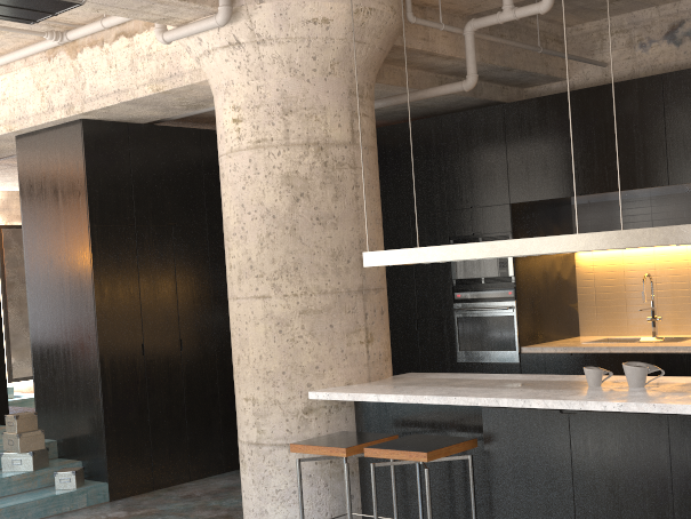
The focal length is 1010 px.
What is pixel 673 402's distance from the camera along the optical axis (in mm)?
4669

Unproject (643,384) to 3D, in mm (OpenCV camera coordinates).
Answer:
(1591, 668, 5292)

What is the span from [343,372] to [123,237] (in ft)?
8.93

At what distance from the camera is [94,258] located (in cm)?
815

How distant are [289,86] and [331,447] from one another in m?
2.30

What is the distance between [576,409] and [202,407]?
14.8ft

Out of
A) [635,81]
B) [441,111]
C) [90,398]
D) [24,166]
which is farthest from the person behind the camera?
[441,111]

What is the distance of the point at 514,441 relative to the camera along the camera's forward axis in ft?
17.3

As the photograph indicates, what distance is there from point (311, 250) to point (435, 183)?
2.86 meters

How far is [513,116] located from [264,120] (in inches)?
109

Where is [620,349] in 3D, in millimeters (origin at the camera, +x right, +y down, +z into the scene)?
(2177, 709, 7861)

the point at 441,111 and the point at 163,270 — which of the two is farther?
the point at 441,111

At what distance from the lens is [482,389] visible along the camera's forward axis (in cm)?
577

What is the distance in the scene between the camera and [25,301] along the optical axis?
1705 centimetres

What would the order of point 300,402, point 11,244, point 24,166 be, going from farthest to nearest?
point 11,244 > point 24,166 > point 300,402

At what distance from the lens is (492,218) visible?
8643 mm

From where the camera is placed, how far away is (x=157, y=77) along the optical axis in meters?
7.25

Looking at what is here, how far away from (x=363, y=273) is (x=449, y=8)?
247 cm

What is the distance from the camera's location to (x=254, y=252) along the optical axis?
21.5ft

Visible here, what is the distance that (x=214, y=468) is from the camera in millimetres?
8863

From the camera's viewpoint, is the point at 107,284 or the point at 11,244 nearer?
the point at 107,284

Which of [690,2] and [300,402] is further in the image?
[690,2]

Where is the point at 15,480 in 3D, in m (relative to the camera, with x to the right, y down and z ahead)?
(-2.52, 1.69, 7.93)
